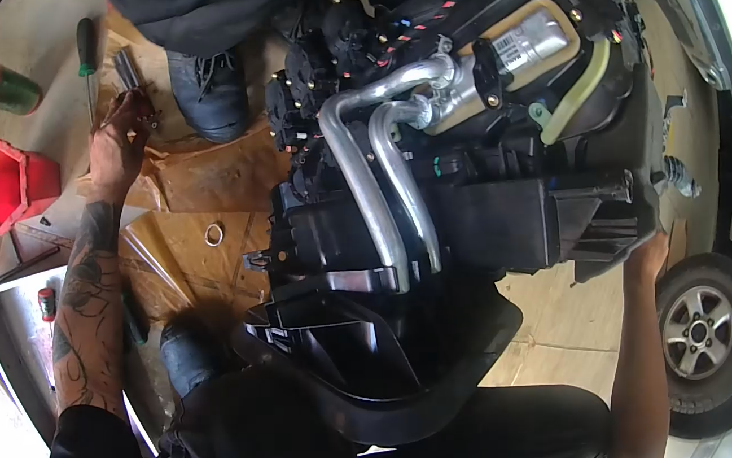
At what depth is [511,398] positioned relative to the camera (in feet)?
1.143

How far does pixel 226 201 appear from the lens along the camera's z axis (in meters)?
0.529

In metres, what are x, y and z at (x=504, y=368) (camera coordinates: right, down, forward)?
(0.399, 0.383, 0.869)

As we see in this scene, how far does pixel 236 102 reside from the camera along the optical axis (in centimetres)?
46.6

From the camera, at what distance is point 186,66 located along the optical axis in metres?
0.409

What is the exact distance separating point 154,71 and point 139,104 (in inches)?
2.61

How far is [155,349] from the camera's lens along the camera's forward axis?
1.646 feet

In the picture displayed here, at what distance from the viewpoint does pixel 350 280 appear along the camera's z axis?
229 millimetres

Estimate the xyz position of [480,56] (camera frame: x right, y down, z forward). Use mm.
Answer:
(87, -128, 225)

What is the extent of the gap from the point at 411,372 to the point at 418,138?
201 mm

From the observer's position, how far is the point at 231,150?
0.518 m

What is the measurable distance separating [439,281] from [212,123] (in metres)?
0.394

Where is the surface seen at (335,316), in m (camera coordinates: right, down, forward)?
(-0.019, 0.055, 0.215)

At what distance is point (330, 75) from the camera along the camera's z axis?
0.965 ft

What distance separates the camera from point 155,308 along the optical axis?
0.499 meters
